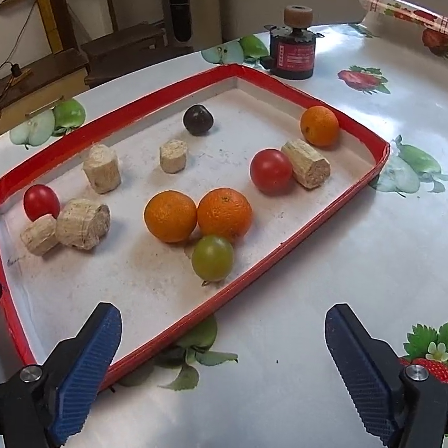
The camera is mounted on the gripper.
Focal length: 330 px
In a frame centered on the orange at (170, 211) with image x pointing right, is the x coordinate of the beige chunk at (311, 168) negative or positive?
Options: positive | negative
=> positive
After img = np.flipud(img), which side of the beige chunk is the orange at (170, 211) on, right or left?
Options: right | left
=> left
